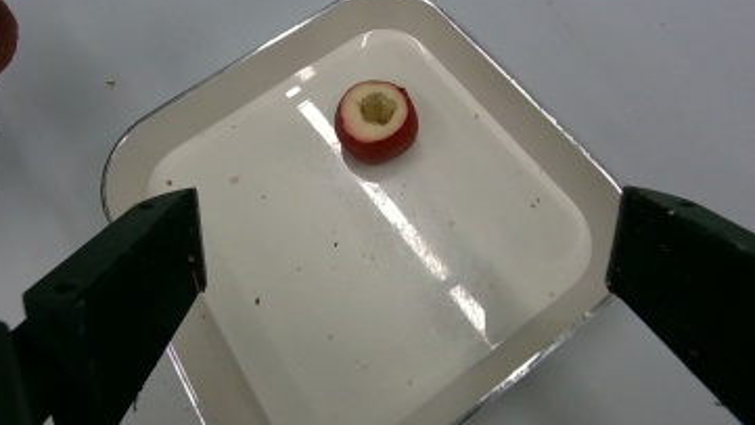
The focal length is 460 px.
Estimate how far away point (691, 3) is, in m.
0.198
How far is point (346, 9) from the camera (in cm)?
19.3
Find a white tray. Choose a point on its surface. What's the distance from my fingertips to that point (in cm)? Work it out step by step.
Where the fingertips would meet: at (399, 200), depth ≈ 11.2 cm
White tray: at (404, 273), depth ≈ 16.1 cm
Forward = object depth - fingertip depth = 16.1 - 11.2 = 4.9 cm
Right of the fingertips ≈ 0.6 cm
Down from the fingertips ≈ 2.9 cm
Straight-line distance = √(forward² + right² + down²) = √(4.9² + 0.6² + 2.9²) = 5.7 cm
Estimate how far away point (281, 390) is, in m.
0.150
